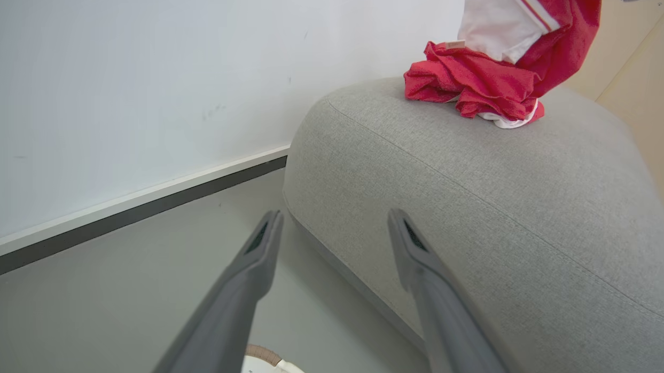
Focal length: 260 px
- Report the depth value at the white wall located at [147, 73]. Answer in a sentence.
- Seen from the camera, the white wall located at [147, 73] lies at a depth of 0.409 metres.
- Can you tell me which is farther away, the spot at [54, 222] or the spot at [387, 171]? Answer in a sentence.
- Of the spot at [54, 222] and the spot at [387, 171], the one sitting further away is the spot at [54, 222].
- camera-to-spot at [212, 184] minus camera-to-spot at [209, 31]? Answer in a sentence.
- From the camera, the spot at [212, 184] is more distant than the spot at [209, 31] by 0.187 metres.
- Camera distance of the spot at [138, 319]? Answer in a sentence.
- The distance from the camera to the spot at [138, 319] is 0.396 metres.
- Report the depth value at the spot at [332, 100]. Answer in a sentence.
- The spot at [332, 100] lies at roughly 0.416 metres from the camera.
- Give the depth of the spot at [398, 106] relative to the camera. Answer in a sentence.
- In this image, the depth of the spot at [398, 106] is roughly 0.387 metres.
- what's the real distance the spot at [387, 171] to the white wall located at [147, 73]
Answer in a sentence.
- The actual distance between the spot at [387, 171] and the white wall located at [147, 73] is close to 0.405 metres.
